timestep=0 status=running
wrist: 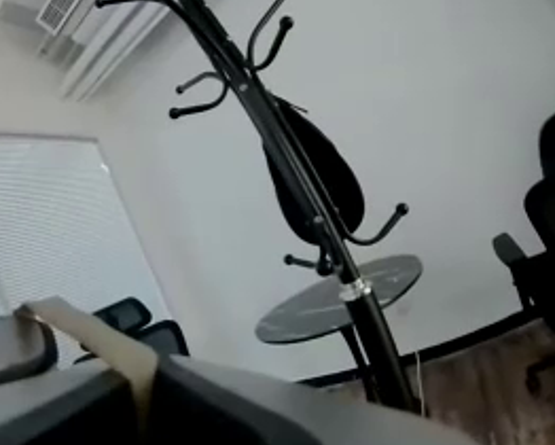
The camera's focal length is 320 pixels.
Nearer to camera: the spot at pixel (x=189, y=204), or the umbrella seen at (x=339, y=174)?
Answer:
the umbrella seen at (x=339, y=174)
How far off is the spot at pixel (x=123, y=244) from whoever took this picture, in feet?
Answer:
approximately 6.7 feet
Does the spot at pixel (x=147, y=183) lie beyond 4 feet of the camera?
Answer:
yes
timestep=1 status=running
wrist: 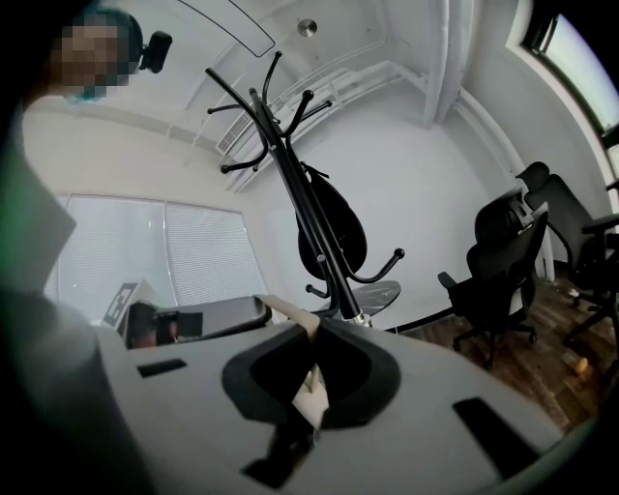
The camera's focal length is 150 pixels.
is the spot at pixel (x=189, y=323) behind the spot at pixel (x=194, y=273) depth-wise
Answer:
no
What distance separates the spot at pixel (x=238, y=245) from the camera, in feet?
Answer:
approximately 6.2 feet
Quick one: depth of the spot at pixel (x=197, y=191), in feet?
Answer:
approximately 5.3 feet
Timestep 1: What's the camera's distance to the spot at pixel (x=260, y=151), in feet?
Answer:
approximately 5.5 feet
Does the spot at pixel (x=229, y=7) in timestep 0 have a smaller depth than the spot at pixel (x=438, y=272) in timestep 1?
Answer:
no
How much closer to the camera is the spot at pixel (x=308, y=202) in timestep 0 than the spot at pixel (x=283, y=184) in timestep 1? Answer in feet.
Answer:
5.2 feet
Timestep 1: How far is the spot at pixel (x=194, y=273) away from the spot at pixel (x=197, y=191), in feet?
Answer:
approximately 3.7 feet
